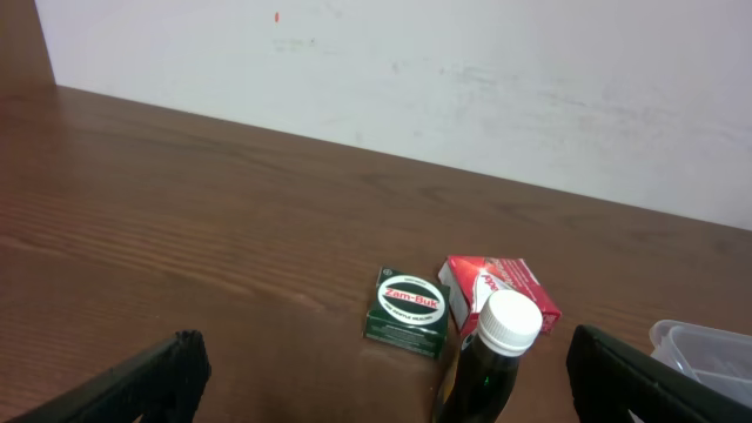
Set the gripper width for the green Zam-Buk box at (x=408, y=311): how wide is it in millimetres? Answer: 59 mm
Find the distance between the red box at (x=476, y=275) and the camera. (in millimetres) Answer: 335 mm
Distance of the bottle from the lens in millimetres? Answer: 206 mm
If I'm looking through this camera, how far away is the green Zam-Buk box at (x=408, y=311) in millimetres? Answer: 296 mm
